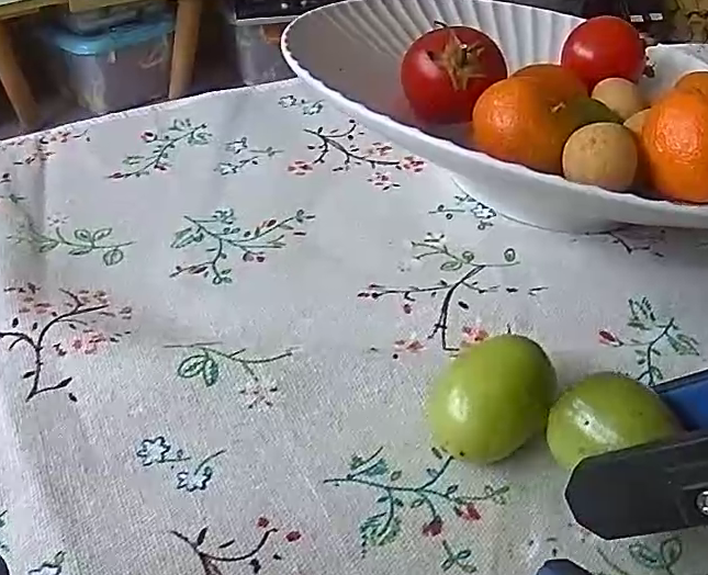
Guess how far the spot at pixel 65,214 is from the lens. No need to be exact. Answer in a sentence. The spot at pixel 65,214 sits about 29 centimeters away.
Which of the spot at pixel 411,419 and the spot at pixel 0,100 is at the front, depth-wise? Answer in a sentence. The spot at pixel 411,419 sits closer.
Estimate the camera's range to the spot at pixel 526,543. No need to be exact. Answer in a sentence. That's 18 centimeters.
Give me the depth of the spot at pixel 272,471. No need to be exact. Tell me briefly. Maybe 19 centimeters.
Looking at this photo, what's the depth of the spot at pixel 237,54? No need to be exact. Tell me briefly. 121 centimeters or so.
